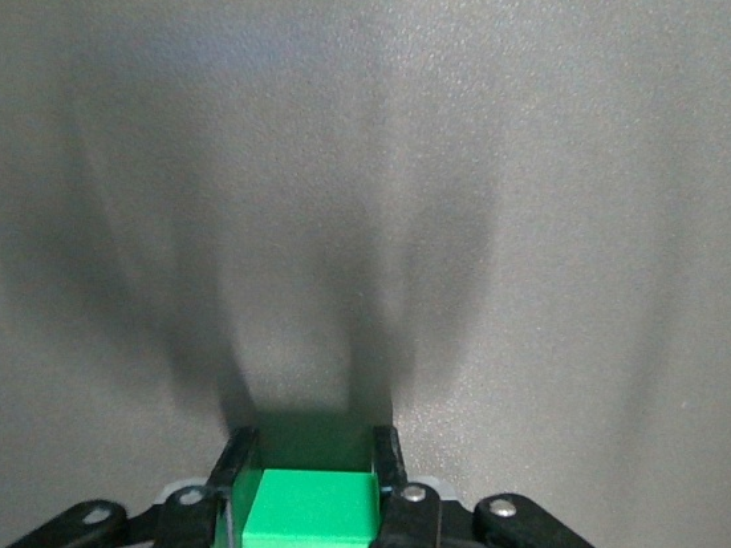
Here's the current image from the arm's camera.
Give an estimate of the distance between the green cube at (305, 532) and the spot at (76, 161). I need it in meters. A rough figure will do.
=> Approx. 0.12 meters.
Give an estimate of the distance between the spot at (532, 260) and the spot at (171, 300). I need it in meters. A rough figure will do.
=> Approx. 0.11 meters.
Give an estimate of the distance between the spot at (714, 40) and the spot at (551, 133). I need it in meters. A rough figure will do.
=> Approx. 0.05 meters.
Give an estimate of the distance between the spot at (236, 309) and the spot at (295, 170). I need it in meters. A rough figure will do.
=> Approx. 0.04 meters.
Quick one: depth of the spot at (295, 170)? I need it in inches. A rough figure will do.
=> Approx. 6 inches.
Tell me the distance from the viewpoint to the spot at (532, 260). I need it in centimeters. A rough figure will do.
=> Approx. 15 centimeters.
